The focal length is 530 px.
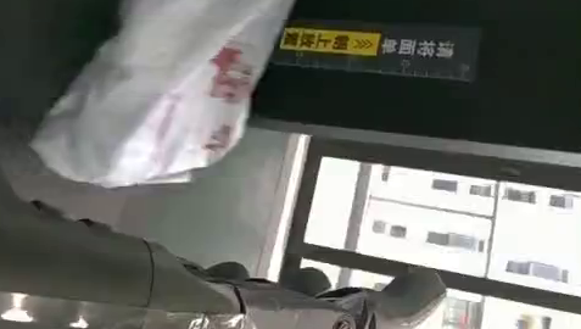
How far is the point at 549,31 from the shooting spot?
1.336 feet

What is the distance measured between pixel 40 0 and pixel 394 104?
0.28 metres

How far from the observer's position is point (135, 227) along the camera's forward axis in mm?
537

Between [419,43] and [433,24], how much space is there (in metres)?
0.02

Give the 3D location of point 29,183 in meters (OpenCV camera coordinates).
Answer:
(-0.193, 0.014, 0.399)

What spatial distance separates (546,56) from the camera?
40.3cm

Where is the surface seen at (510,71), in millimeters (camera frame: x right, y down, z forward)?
(176, -75, 410)

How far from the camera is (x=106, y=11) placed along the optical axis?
17.45 inches

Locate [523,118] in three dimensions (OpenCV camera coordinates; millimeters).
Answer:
(180, -36, 398)

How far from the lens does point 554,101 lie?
0.39 meters

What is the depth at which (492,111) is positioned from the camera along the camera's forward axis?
1.338ft

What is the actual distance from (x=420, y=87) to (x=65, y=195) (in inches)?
11.95

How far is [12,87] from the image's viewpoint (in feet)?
1.21

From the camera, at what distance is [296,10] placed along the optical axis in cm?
49.2

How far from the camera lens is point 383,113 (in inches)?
17.21
